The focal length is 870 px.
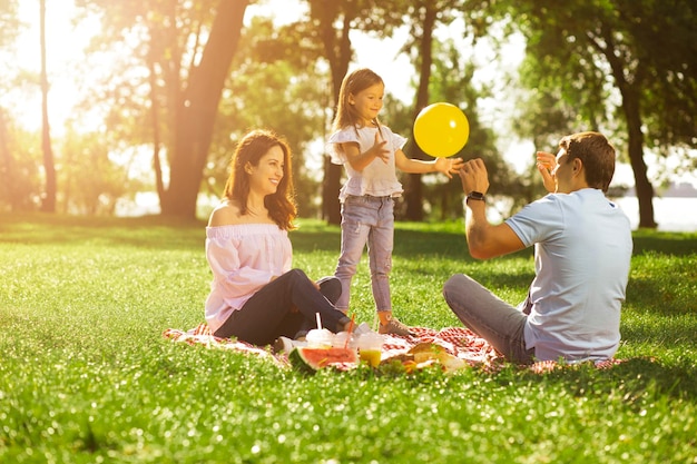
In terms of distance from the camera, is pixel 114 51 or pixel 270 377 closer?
pixel 270 377

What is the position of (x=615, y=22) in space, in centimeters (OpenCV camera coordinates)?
(719, -564, 2345)

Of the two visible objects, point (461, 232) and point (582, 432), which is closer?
point (582, 432)

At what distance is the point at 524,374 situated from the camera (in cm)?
493

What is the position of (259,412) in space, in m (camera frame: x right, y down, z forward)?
(-0.42, 0.85, 4.11)

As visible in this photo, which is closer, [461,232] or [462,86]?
[461,232]

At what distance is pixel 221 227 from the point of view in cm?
645

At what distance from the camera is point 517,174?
53062mm

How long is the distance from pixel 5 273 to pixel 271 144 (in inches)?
222

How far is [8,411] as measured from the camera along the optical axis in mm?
3996

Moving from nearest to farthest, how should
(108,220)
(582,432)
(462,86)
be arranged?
1. (582,432)
2. (108,220)
3. (462,86)

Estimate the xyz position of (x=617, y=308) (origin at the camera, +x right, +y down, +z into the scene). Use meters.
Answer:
(1.65, 0.47, 5.35)

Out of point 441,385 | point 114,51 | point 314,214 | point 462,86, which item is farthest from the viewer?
point 314,214

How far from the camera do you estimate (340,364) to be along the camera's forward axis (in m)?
5.13

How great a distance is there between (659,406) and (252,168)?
3.54m

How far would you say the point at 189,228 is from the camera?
22281mm

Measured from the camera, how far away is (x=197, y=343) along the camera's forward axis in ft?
18.5

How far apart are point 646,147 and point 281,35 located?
14.4 meters

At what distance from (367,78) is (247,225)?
178cm

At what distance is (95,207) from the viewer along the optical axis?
67.8 m

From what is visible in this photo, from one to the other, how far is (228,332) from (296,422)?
97.6 inches

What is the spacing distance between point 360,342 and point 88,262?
8319 mm

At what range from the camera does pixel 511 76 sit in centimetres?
4797
